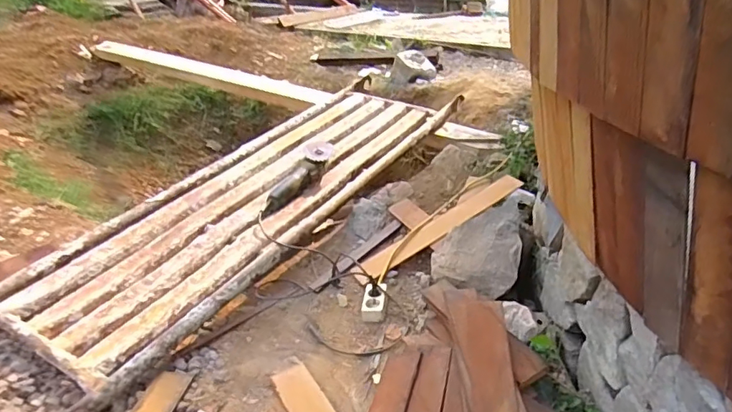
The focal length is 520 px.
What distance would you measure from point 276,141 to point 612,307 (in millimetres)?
1374

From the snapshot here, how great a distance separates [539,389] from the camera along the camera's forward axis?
1042 mm

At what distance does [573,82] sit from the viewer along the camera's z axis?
30.33 inches

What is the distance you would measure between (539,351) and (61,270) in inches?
47.61

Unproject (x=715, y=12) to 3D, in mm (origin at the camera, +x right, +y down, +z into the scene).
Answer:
(332, -183, 468)

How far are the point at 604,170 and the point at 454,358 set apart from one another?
484 mm

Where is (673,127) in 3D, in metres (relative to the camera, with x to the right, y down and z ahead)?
(0.346, -0.089, 0.560)

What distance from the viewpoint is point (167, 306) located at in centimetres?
127.4

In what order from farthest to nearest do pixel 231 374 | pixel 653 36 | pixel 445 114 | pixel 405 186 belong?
1. pixel 445 114
2. pixel 405 186
3. pixel 231 374
4. pixel 653 36

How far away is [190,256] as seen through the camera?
1.446 m

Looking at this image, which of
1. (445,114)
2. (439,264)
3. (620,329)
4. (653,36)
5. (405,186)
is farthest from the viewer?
(445,114)

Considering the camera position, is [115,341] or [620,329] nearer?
[620,329]

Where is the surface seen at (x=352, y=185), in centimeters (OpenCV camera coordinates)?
(-4.3, -6.9, 173.0)

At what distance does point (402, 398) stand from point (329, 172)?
0.927 m

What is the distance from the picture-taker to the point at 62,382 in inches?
46.35

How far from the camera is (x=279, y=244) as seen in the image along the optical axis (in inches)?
57.92

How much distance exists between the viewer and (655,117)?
0.589 metres

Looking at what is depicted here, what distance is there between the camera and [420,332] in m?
1.251

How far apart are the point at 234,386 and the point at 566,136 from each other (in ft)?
2.836

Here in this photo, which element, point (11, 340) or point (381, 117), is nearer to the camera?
point (11, 340)

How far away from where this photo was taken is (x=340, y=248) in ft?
5.294

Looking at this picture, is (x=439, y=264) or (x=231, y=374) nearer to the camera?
(x=231, y=374)

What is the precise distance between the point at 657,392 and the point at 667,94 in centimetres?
51.0
